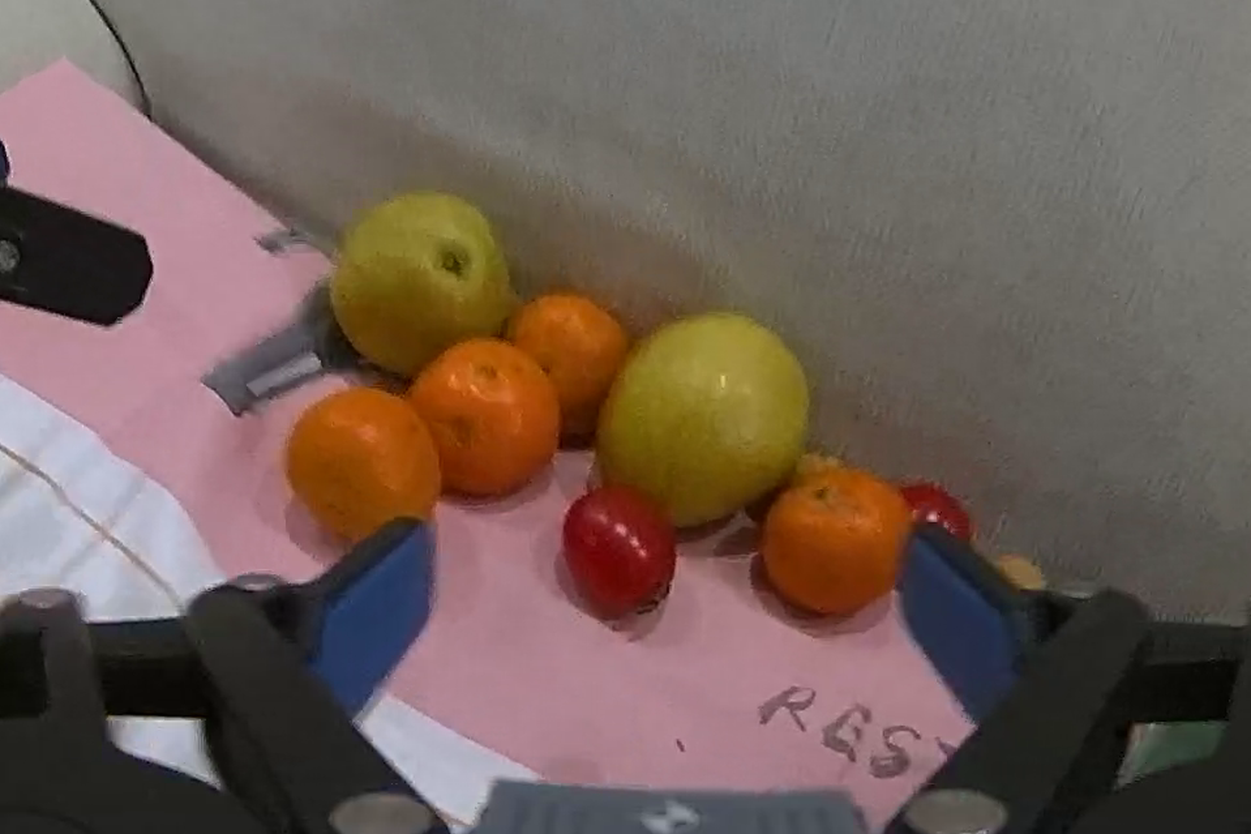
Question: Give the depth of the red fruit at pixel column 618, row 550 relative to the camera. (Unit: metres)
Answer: Around 0.247 metres.

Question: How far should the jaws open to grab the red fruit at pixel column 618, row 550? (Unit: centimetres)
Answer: My estimate is 3.1 centimetres.

